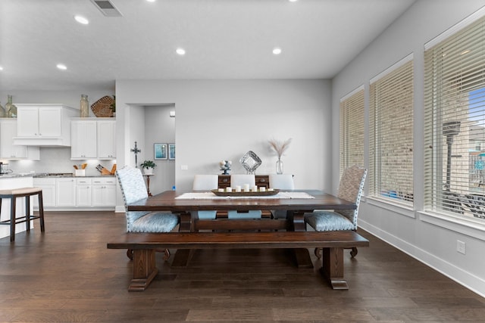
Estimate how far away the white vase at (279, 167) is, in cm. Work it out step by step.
Opposite edges: (279, 158), (279, 174)
Real size ~ 34.5 cm
Size in pixels = 174 - 158 = 16 px
Focal length ~ 260 px
Distance = focal length * real size / size in pixels = 260 * 34.5 / 16 = 560.6 cm
